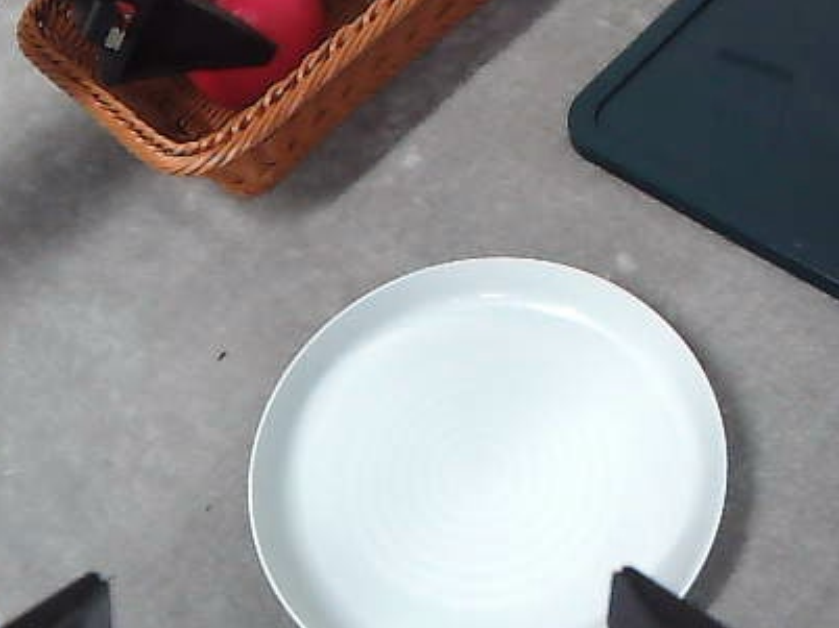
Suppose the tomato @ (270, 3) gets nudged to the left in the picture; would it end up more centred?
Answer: no
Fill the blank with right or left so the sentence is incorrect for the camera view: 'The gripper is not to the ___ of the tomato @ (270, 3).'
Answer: right
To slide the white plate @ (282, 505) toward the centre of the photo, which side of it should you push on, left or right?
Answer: left
